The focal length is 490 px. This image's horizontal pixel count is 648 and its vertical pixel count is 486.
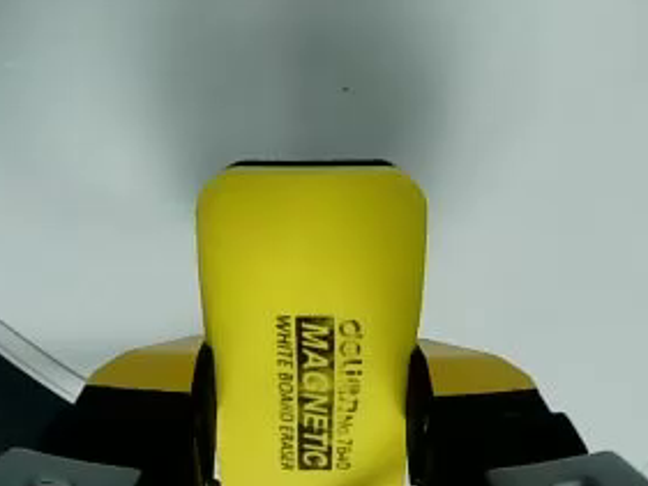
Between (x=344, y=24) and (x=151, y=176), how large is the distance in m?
0.090

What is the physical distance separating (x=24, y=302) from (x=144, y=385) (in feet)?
0.429

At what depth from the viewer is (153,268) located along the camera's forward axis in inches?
7.02

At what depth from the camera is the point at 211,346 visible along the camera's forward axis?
0.345 ft

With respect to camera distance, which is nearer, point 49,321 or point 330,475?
point 330,475

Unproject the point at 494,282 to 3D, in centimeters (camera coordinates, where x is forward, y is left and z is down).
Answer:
(18.7, -6.8, 1.8)

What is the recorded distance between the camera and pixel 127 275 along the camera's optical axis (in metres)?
0.179

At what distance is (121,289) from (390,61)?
0.441ft

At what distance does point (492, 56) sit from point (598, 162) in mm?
65

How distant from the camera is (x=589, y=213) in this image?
0.182 meters

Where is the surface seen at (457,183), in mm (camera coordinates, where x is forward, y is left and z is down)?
(175, -50, -21)

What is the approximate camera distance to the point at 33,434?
0.650 feet

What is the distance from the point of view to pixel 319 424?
4.20 inches

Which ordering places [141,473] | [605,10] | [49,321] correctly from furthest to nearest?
[49,321], [605,10], [141,473]

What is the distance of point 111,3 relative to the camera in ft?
0.497

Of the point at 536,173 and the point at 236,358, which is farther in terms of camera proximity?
the point at 536,173

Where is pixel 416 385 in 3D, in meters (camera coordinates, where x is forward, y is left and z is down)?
(0.102, -0.020, 0.032)

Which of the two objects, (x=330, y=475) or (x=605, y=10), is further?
(x=605, y=10)

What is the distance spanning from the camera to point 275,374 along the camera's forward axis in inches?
4.10

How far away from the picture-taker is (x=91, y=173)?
0.168 m

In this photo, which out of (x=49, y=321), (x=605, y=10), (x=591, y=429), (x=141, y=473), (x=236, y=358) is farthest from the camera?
(x=591, y=429)

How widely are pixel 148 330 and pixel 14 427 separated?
0.344 ft

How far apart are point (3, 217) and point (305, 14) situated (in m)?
0.148
